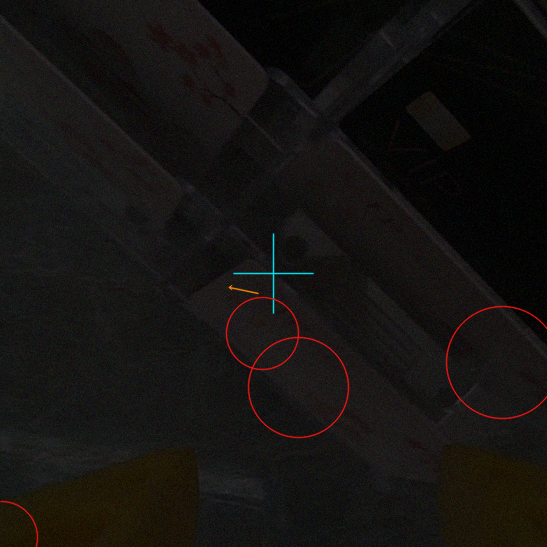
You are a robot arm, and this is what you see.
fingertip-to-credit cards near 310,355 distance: 5cm
